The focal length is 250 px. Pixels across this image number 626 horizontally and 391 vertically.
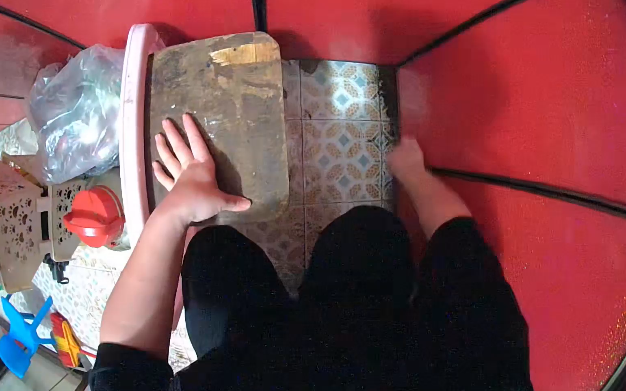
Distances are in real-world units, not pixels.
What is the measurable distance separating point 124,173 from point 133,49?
0.19 metres

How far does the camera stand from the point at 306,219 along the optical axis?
75.9 cm

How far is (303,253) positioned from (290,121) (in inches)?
16.03

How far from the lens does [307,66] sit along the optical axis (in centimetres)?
67.4

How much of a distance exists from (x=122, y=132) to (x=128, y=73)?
9.2 cm

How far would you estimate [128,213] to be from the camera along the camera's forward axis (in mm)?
290

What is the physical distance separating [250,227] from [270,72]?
528 mm

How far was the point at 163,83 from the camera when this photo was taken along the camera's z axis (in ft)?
0.99

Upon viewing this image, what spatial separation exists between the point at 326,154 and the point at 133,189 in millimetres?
550

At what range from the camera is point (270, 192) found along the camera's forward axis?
351 millimetres

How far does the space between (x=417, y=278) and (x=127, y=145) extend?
0.70 meters

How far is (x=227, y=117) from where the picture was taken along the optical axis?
0.33 m

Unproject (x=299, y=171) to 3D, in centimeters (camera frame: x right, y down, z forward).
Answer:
(-4.1, -7.0, 73.5)

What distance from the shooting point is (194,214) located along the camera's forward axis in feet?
0.88

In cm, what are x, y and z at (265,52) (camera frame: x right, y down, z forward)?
(-6.5, -20.7, 31.4)

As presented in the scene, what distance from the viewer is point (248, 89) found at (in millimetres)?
322

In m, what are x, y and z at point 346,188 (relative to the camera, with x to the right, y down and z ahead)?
(0.101, -0.022, 0.762)

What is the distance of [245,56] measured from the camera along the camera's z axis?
31.3 centimetres
